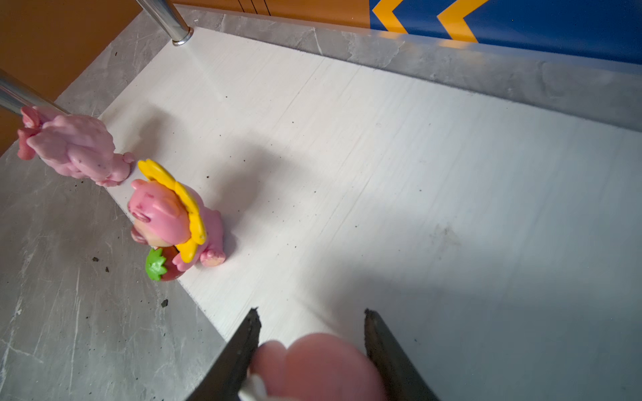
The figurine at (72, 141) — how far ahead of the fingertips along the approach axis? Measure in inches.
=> roughly 4.1 inches
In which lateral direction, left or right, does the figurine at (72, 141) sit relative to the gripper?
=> left
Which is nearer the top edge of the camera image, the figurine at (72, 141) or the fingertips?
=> the figurine at (72, 141)
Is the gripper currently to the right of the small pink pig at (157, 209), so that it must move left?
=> yep
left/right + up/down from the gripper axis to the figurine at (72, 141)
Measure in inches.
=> left: 6.9 inches / up: 1.8 inches
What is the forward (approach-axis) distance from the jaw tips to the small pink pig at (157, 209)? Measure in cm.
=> roughly 3.2 centimeters
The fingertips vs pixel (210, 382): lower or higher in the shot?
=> higher
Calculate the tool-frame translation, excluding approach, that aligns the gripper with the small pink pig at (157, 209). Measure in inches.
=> left: 2.9 inches / up: 1.3 inches
